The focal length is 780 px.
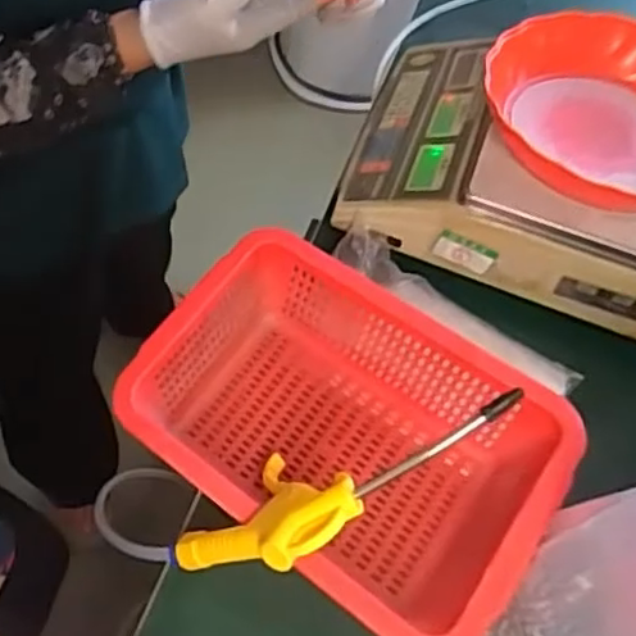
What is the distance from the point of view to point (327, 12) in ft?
1.848

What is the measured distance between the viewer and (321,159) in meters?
2.022

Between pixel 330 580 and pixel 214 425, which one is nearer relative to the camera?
pixel 330 580

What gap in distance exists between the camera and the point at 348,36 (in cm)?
176.4

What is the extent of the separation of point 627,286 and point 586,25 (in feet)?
0.771

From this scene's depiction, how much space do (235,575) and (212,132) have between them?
1594 mm

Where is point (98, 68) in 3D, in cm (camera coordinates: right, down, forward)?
(-15.7, -18.0, 52.9)

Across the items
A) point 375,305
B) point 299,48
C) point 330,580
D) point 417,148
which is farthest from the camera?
point 299,48

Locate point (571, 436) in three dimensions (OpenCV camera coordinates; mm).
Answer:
(153, 71, 555)

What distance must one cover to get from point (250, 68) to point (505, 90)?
1.337 m

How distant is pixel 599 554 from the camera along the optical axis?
20.06 inches

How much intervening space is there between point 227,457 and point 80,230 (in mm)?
349

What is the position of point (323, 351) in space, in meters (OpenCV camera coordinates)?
(0.000, 0.025, 0.646)

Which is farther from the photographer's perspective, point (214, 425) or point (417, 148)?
point (417, 148)

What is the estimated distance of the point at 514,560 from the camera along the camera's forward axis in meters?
0.522

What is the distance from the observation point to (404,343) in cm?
60.0

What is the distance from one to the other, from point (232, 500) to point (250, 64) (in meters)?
1.566

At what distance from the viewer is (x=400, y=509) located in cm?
60.8

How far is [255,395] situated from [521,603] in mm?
224

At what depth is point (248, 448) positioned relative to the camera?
0.612m

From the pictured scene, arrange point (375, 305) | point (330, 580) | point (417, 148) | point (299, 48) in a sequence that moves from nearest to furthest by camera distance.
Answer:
point (330, 580) < point (375, 305) < point (417, 148) < point (299, 48)

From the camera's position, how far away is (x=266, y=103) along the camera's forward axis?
1.955 metres
